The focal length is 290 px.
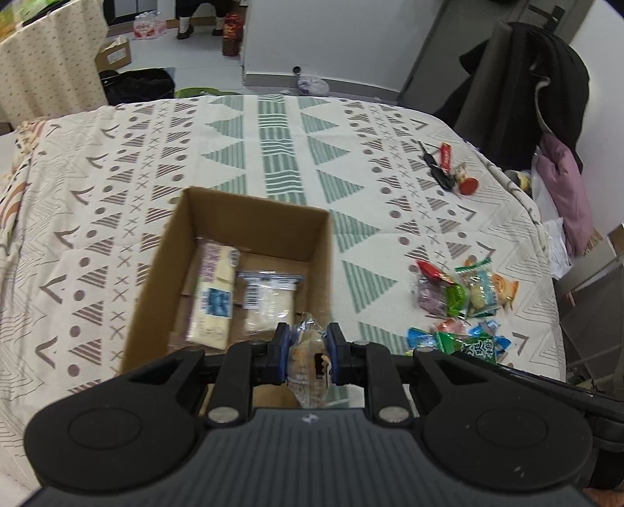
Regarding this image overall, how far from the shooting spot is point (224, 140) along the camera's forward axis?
0.459 m

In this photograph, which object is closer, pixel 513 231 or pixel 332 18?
pixel 513 231

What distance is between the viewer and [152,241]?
0.336 meters

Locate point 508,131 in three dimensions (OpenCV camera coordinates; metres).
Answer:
(0.514, -0.331, 0.560)

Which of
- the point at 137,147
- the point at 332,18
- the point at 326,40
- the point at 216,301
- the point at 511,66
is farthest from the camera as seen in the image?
the point at 326,40

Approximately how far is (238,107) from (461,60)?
2.362ft

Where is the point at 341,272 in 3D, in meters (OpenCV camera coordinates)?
(0.042, 0.016, 0.368)

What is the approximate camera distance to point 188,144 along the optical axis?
0.437 meters

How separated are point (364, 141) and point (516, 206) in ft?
1.095

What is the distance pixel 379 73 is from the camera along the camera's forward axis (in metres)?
1.394

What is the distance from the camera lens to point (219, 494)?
3.6 cm

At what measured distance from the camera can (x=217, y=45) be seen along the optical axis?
60.95 inches

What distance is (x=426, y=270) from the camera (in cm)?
38.3

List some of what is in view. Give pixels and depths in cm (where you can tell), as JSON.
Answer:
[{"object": "clear-wrapped biscuit snack", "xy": [307, 362]}, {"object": "red tag", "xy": [448, 167], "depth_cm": 51.5}, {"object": "open cardboard box", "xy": [249, 218], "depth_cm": 30.1}]

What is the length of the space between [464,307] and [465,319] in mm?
25

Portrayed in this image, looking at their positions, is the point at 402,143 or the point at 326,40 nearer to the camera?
the point at 402,143

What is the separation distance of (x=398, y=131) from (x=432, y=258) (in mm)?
302

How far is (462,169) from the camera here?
50.1cm
